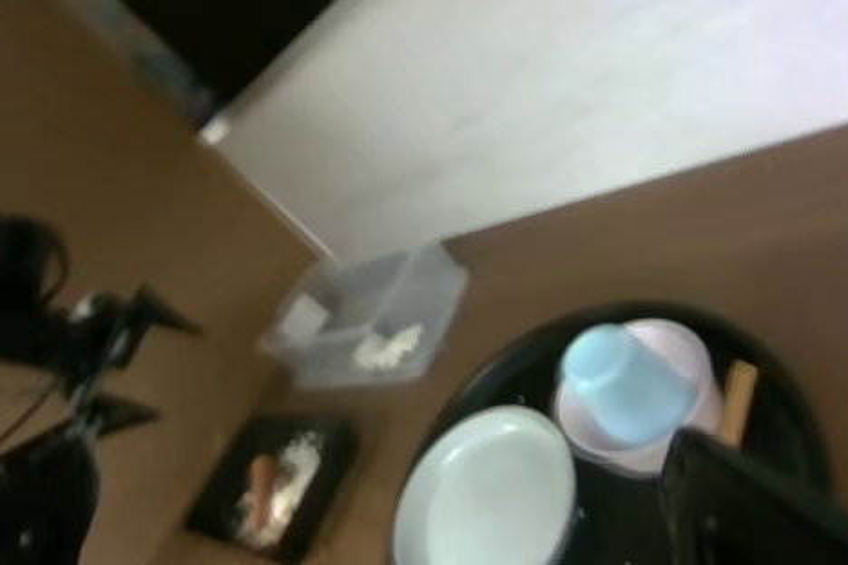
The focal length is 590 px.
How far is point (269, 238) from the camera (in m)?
1.129
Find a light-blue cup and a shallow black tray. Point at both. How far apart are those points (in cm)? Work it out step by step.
Light-blue cup: pixel (636, 395), depth ≈ 40.6 cm
Shallow black tray: pixel (620, 527), depth ≈ 41.4 cm
Gap across the image ≈ 9.7 cm
Depth gap = 41.4 - 40.6 = 0.8 cm
Total distance = √(gap across the image² + depth gap²) = √(9.7² + 0.8²) = 9.7 cm
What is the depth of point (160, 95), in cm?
106.0
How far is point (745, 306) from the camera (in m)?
0.471
